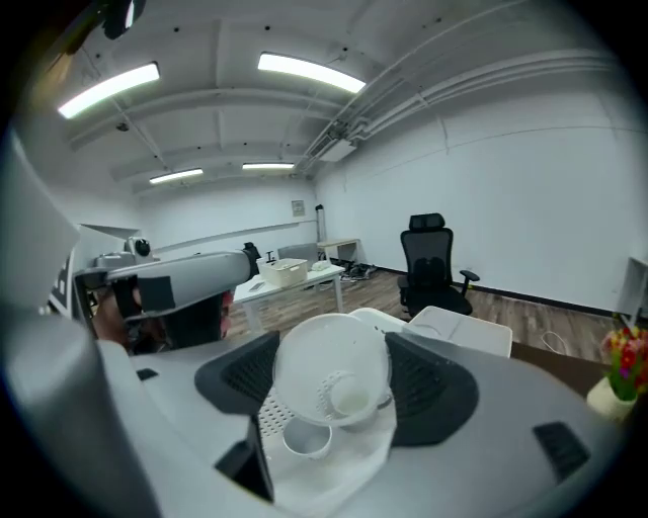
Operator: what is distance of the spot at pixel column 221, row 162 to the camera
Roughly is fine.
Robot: From where the picture was taken, the spot at pixel column 221, row 162 is about 119 in away.
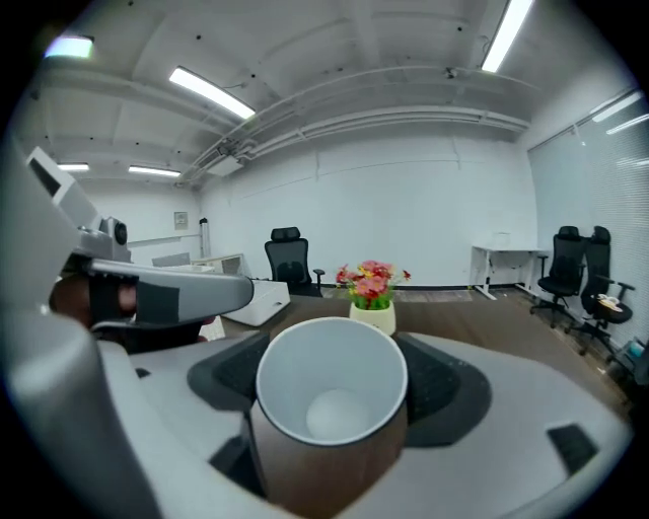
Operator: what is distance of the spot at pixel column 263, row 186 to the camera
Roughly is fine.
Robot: From where the picture was taken, the spot at pixel column 263, row 186 is about 120 in away.
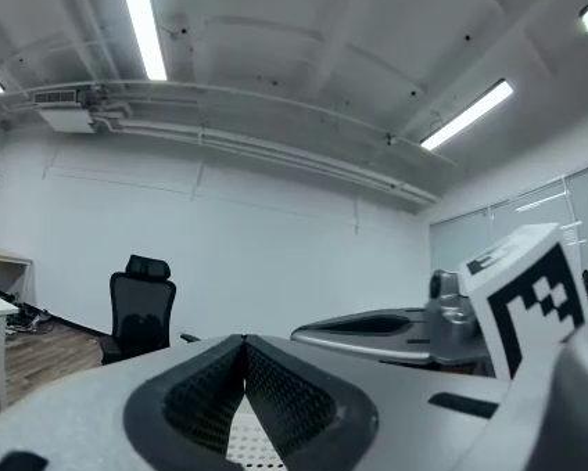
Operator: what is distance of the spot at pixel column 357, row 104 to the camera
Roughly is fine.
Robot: From where the picture was taken, the spot at pixel column 357, row 104 is about 113 in away.
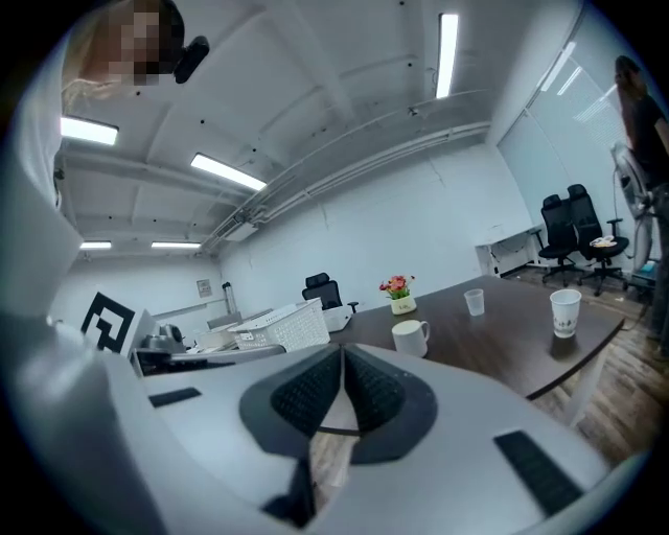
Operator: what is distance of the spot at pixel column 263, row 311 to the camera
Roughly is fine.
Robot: From where the picture was taken, the spot at pixel column 263, row 311 is about 149 in away.
